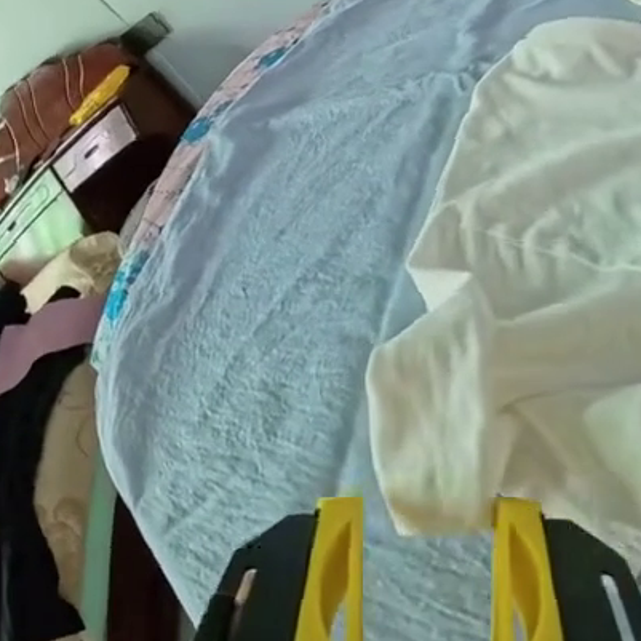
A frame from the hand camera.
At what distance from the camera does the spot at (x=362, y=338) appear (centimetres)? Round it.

Estimated at 35 centimetres.

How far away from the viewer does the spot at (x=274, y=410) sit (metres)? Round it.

0.37 metres or so.

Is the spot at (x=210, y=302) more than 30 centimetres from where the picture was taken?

Yes.

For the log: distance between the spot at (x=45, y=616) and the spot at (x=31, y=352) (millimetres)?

Roughly 862 millimetres.

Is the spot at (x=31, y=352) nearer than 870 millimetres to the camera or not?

No.

